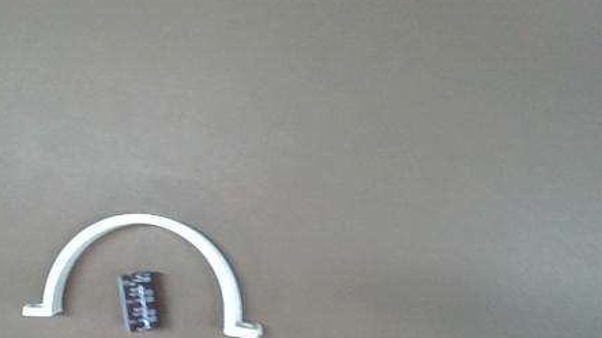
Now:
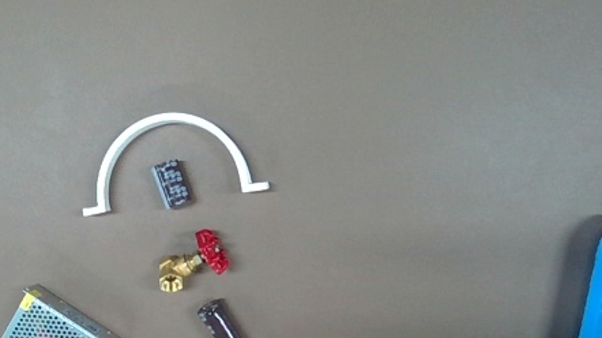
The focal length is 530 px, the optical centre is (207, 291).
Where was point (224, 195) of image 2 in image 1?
[203, 327]
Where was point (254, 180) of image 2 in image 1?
[244, 319]
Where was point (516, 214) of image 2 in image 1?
out of view
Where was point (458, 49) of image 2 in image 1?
[536, 217]
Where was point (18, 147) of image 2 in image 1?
out of view
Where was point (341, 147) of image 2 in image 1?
[362, 303]
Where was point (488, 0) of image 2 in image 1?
[587, 166]
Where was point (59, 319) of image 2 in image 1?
out of view
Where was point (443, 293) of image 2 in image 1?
out of view
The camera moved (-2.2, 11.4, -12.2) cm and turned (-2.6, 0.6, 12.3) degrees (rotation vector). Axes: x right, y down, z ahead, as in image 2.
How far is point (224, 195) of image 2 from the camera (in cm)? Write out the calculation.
In image 1: (203, 327)
Lens distortion: small
Corrected for the turn = (203, 327) rotated by (2.6, -0.6, -12.3) degrees = (203, 304)
Disparity in y = 304 - 195 = 109 px
Pixels from centre = 304 - 291 = 13 px
Depth = (focal length · move down - pixels from centre · move ahead) / disparity = (530 · 11.4 - 13 · (-12.2)) / 109 = (6042 - (-158.6)) / 109 = 6200.6 / 109 = 56.9 cm
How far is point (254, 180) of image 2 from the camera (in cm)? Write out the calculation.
In image 1: (244, 319)
Lens distortion: small
Corrected for the turn = (244, 319) rotated by (2.6, -0.6, -12.3) degrees = (241, 287)
Disparity in y = 287 - 180 = 107 px
Pixels from centre = 287 - 291 = -4 px
Depth = (focal length · move down - pixels from centre · move ahead) / disparity = (530 · 11.4 - (-4) · (-12.2)) / 107 = (6042 - 48.8) / 107 = 5993.2 / 107 = 56.0 cm
